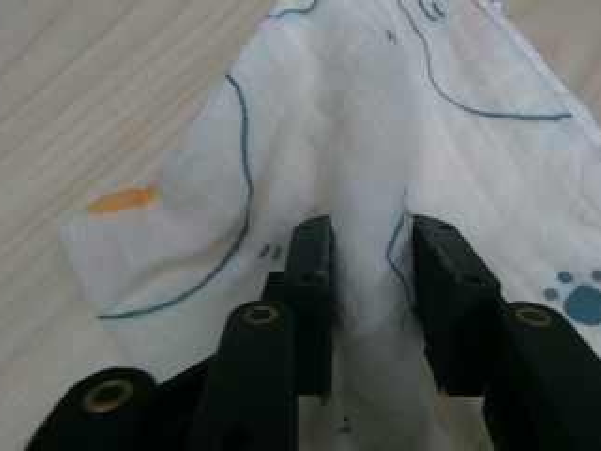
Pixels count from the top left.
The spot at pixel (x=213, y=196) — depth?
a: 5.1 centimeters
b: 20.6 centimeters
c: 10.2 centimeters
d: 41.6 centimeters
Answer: c: 10.2 centimeters
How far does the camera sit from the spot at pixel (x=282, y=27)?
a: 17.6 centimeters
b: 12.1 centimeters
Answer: b: 12.1 centimeters
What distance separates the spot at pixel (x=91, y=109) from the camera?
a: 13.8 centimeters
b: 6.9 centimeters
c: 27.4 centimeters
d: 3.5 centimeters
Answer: a: 13.8 centimeters
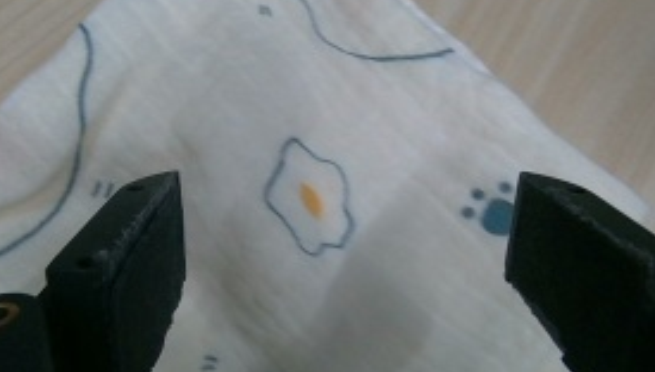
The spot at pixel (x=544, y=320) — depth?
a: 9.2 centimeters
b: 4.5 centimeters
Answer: a: 9.2 centimeters
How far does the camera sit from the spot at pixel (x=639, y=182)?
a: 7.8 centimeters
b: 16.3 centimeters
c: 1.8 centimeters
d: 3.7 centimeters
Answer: b: 16.3 centimeters
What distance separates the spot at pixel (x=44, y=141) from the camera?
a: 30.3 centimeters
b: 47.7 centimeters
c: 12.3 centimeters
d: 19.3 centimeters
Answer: c: 12.3 centimeters
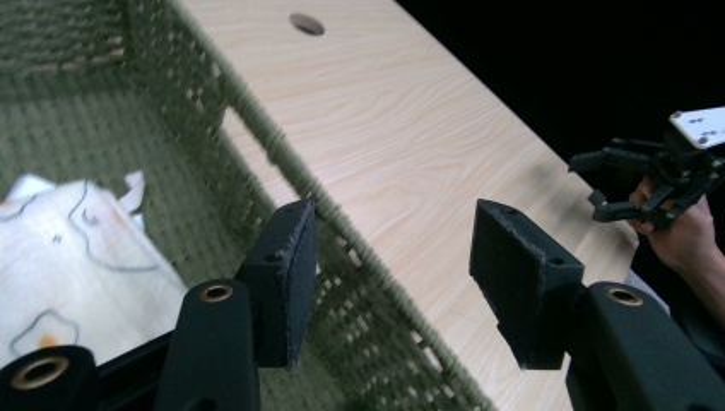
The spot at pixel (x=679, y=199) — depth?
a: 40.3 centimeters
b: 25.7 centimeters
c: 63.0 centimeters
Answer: a: 40.3 centimeters
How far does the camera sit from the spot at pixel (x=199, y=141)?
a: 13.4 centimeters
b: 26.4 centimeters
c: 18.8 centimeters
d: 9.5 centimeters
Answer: b: 26.4 centimeters
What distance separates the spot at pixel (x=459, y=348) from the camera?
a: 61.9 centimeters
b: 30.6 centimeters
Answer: b: 30.6 centimeters
